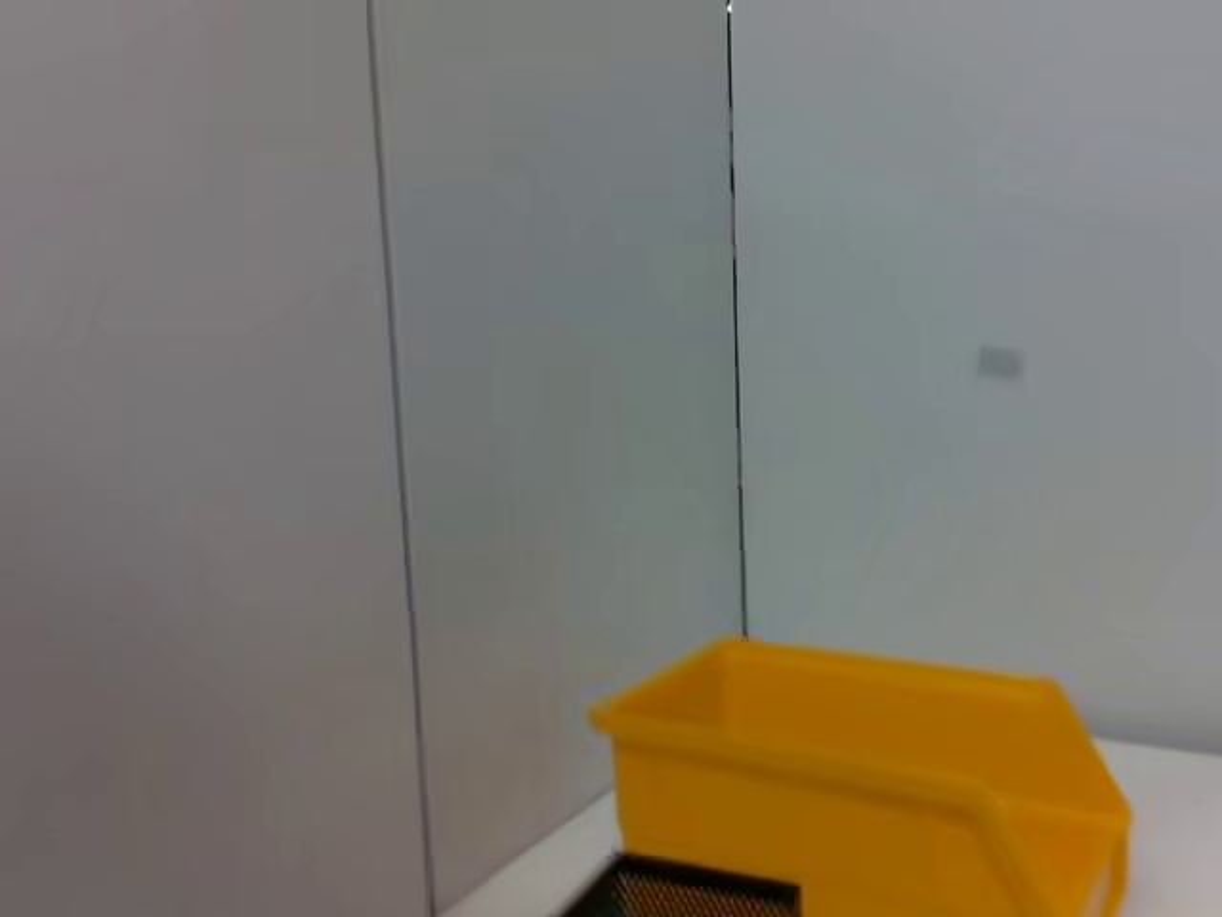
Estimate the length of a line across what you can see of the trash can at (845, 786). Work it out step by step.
Real span ≈ 24.5 cm
Edge pixels: (614, 756), (1130, 824)
Span in pixels = √((1130 - 614)² + (824 - 756)²) = 520 px
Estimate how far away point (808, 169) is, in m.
0.887
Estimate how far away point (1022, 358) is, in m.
0.838
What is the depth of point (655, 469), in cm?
81.9
